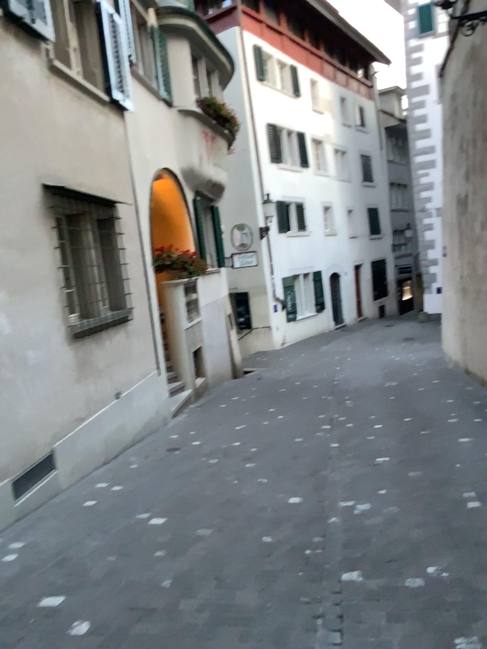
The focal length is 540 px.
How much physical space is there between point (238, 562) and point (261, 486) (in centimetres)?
143

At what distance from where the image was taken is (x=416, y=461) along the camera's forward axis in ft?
15.6

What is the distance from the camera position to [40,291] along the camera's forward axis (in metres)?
4.80

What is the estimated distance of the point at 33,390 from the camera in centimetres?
454

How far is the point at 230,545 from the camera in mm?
3387

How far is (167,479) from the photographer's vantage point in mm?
4895

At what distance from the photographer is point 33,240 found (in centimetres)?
472

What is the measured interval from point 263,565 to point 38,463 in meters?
2.41

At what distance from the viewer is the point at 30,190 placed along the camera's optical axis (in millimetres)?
4688

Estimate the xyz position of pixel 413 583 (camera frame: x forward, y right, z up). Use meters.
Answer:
(2.72, 0.87, -1.35)

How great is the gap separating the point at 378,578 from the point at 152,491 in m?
2.28

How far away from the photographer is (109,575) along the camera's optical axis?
3.06 meters

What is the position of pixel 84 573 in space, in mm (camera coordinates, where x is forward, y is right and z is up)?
(3109, -919, -1481)

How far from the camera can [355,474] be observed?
4.66 meters

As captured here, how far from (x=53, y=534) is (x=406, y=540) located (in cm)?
236

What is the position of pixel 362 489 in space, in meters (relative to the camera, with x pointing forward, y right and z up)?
(4.25, 0.95, -1.36)
